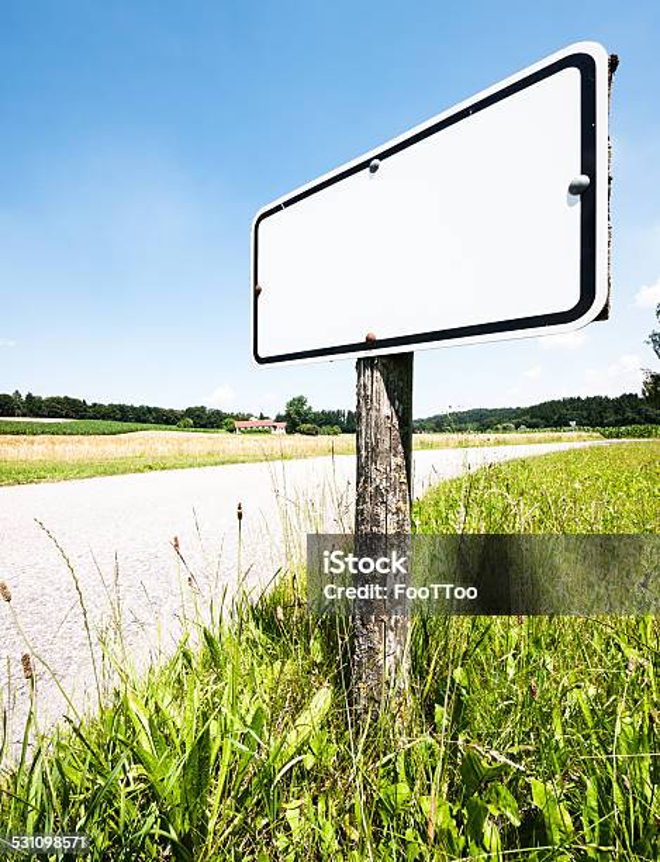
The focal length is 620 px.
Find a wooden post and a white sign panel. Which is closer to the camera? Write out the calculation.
Wooden post: pixel (382, 523), depth ≈ 151.6 cm
White sign panel: pixel (449, 226), depth ≈ 127.9 cm
Comparison: 127.9 < 151.6
Answer: white sign panel
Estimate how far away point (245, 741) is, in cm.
139.8
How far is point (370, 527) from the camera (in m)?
1.53
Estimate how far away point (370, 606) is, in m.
1.52
